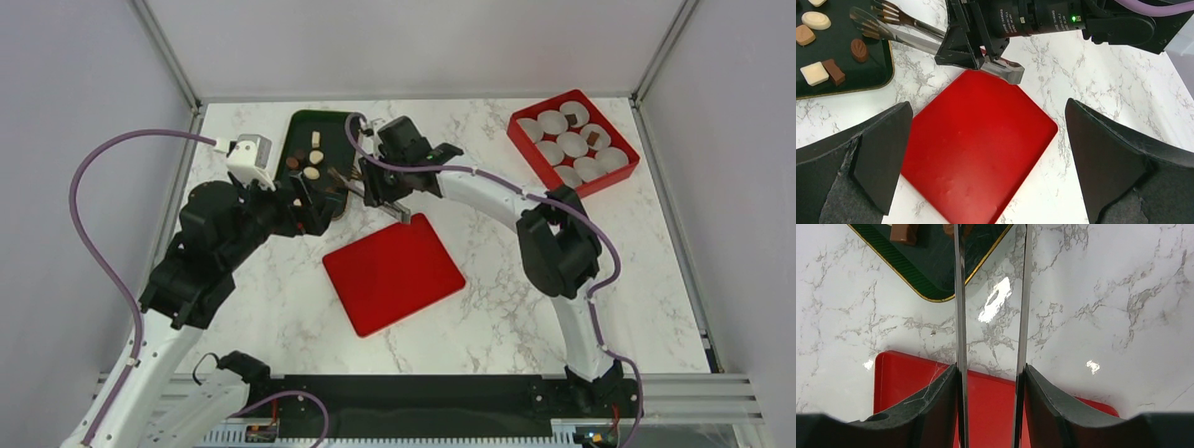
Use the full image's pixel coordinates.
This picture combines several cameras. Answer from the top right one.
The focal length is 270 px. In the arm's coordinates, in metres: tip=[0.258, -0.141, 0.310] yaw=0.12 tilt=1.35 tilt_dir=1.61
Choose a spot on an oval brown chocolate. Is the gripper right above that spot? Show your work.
Oval brown chocolate: pixel (860, 50)
Spot straight below the gripper: (918, 170)
Error right in the image ~ -0.111 m
Error up in the image ~ 0.168 m
Image right, in the arm's axes = (cos(yaw), sin(yaw)) = (cos(0.12), sin(0.12)) = (0.993, 0.120)
Image up, in the arm's axes = (-sin(yaw), cos(yaw)) = (-0.120, 0.993)
Move = error right * image right + error up * image up = -0.111 * (0.993, 0.120) + 0.168 * (-0.120, 0.993) = (-0.130, 0.154) m
New position = tip + move = (0.258, -0.141) + (-0.130, 0.154) = (0.128, 0.013) m
Length of the move = sqrt((-0.130)**2 + 0.154**2) = 0.202 m
Lined up (within 0.02 m)? 0.202 >= 0.02, so no
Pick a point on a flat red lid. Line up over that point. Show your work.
Flat red lid: pixel (979, 149)
Spot straight below the gripper: (918, 170)
Error right in the image ~ 0.093 m
Error up in the image ~ 0.037 m
Image right, in the arm's axes = (cos(yaw), sin(yaw)) = (cos(0.12), sin(0.12)) = (0.993, 0.120)
Image up, in the arm's axes = (-sin(yaw), cos(yaw)) = (-0.120, 0.993)
Move = error right * image right + error up * image up = 0.093 * (0.993, 0.120) + 0.037 * (-0.120, 0.993) = (0.088, 0.048) m
New position = tip + move = (0.258, -0.141) + (0.088, 0.048) = (0.346, -0.093) m
Length of the move = sqrt(0.088**2 + 0.048**2) = 0.100 m
Lined up to begin with (within 0.02 m)? 0.100 >= 0.02, so no
